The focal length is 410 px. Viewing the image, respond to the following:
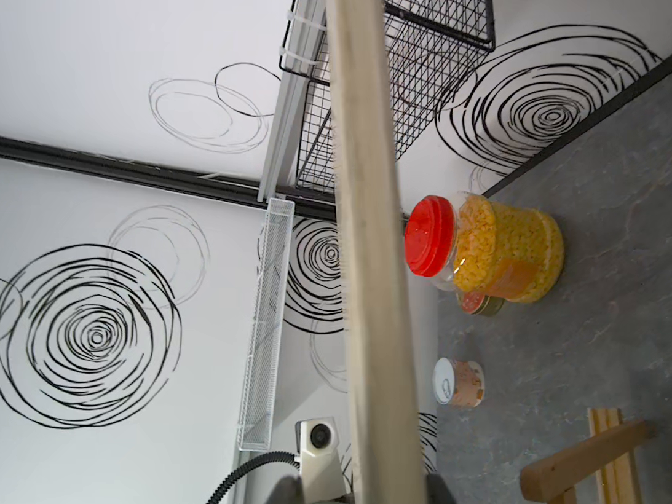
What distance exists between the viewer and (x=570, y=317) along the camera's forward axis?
544mm

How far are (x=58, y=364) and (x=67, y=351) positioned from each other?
0.078 ft

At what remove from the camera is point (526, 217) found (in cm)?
57.5

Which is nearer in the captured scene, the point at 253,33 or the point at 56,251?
the point at 253,33

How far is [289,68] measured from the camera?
52.1 centimetres

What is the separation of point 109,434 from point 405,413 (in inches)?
33.59

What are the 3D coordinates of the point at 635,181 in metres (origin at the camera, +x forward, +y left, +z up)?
(0.481, -0.364, 0.080)

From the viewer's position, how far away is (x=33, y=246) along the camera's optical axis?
0.806m

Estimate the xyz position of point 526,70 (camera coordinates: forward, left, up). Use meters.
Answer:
(0.555, -0.263, 0.231)

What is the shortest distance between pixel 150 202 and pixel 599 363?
838 millimetres

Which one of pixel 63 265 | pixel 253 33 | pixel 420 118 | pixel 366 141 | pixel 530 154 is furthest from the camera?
pixel 63 265

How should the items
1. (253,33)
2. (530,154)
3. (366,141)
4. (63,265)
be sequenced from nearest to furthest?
1. (366,141)
2. (253,33)
3. (530,154)
4. (63,265)

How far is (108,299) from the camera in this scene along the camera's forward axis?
815 millimetres

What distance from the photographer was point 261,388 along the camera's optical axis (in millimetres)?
779

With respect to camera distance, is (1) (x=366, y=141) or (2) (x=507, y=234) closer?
(1) (x=366, y=141)

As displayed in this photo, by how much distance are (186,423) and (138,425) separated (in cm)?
8.2

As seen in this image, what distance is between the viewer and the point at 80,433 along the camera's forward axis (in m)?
0.747

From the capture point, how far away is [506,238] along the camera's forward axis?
0.546 m

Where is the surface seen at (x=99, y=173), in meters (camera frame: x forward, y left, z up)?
(0.853, 0.466, 0.144)

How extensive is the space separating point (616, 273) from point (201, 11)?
0.584 meters

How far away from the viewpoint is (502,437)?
0.640 meters

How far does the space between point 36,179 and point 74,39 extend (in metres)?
0.375

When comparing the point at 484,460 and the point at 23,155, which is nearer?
the point at 484,460
